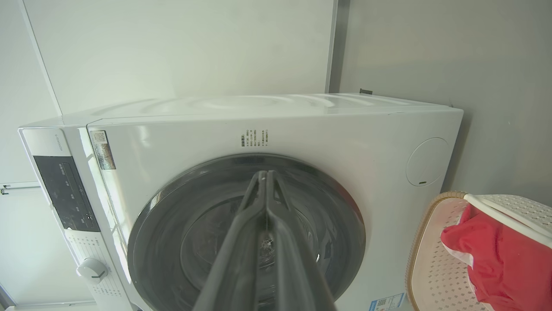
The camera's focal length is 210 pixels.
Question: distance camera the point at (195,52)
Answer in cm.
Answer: 80.2 cm or so.

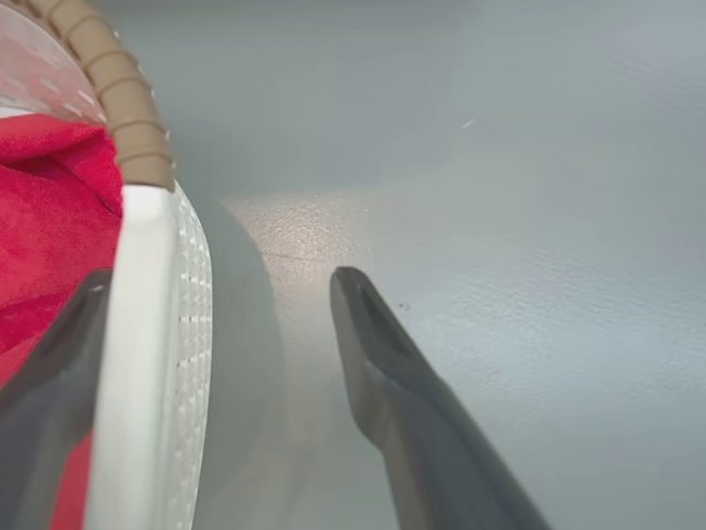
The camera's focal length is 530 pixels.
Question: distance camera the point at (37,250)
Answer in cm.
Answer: 13.8 cm or so.

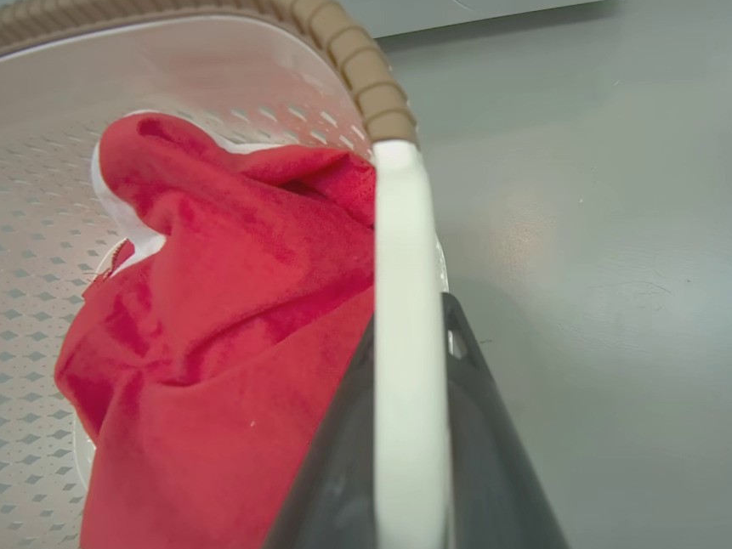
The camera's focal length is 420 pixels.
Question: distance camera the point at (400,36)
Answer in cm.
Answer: 42.7 cm or so.

